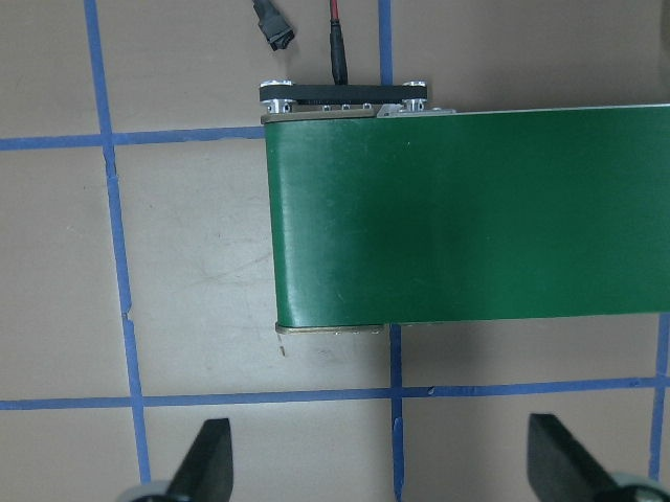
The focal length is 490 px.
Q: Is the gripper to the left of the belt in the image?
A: yes
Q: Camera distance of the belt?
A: 35 cm
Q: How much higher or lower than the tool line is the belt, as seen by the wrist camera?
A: up: 7 cm
